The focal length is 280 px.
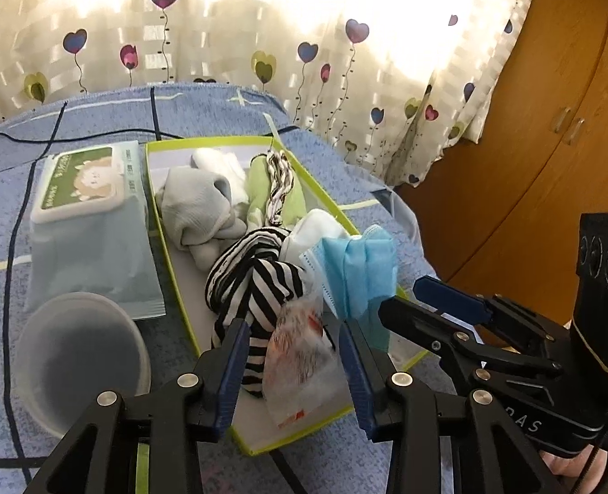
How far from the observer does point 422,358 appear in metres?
0.21

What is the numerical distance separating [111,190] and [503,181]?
957 millimetres

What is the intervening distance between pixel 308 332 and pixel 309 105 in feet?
2.03

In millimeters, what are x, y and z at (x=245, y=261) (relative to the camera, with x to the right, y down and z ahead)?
(-36, 9, 168)

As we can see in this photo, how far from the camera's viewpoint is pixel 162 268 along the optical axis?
189mm

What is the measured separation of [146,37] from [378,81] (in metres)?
0.54

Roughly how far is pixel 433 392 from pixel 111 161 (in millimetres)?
225

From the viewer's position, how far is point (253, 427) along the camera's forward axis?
0.14 metres

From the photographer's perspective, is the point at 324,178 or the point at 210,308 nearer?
the point at 210,308

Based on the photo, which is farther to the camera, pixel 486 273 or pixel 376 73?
pixel 486 273

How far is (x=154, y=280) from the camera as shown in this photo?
0.14 m

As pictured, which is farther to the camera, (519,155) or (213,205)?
(519,155)

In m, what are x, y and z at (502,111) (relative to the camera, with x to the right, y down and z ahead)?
(0.634, -0.434, 0.638)

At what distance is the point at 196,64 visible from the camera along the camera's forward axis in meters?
0.42

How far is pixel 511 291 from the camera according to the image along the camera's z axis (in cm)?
73.3

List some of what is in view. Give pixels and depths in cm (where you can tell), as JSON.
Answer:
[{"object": "green-rimmed tray", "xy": [176, 279]}, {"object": "blue face mask", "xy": [359, 276], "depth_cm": 14.8}, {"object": "plastic packet", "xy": [300, 360], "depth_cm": 13.4}, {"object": "heart-print curtain", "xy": [294, 43], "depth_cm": 44.7}]

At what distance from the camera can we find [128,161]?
0.17 m

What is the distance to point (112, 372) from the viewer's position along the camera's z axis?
0.09 meters
